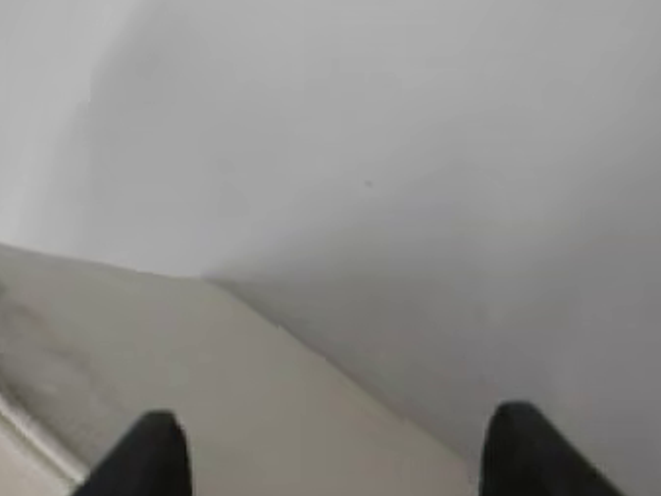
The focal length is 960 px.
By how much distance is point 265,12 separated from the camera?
0.34m

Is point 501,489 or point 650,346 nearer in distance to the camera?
point 501,489

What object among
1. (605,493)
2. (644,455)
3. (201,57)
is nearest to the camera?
(605,493)

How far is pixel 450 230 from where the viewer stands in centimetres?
28.6

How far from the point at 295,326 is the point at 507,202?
80 millimetres

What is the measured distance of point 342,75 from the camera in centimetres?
31.7

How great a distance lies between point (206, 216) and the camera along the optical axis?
1.107ft

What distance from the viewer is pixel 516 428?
0.11m

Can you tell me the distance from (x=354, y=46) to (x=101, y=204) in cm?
11.7

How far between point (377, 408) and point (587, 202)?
8.3 centimetres

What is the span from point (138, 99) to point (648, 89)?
7.44 inches

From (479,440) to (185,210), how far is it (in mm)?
137

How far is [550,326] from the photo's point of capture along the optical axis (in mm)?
263

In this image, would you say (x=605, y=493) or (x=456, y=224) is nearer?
(x=605, y=493)

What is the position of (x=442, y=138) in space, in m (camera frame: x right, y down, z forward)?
(0.034, -0.033, 0.293)

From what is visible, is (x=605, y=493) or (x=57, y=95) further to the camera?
(x=57, y=95)

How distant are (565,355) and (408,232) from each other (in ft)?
0.21

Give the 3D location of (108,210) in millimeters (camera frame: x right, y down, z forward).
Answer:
(-83, -14, 362)

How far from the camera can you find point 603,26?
0.890 feet

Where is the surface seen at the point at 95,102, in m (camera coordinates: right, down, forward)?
(-0.091, -0.056, 0.376)

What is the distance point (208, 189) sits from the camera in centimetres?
33.9

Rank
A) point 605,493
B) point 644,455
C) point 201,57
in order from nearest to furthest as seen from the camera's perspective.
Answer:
point 605,493 < point 644,455 < point 201,57

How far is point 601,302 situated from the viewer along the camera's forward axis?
0.26 metres
